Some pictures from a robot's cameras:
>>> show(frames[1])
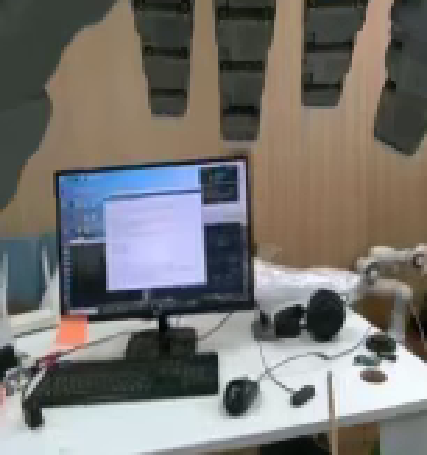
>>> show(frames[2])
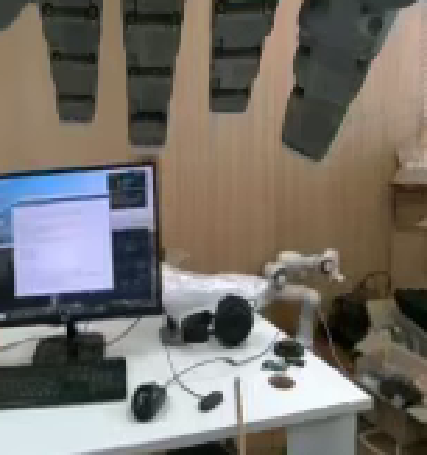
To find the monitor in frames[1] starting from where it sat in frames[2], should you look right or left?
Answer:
Right
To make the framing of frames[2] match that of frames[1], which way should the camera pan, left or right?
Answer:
Left
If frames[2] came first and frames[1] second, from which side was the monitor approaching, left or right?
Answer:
Left
